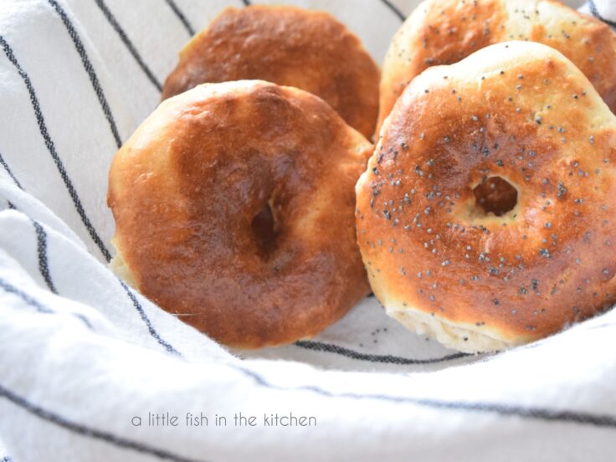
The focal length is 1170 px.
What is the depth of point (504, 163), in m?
0.380
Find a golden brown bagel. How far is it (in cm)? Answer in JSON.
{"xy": [528, 176], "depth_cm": 37.8}
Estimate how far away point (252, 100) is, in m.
0.399
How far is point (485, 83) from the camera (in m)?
0.382
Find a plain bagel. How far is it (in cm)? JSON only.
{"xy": [241, 212], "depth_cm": 39.6}
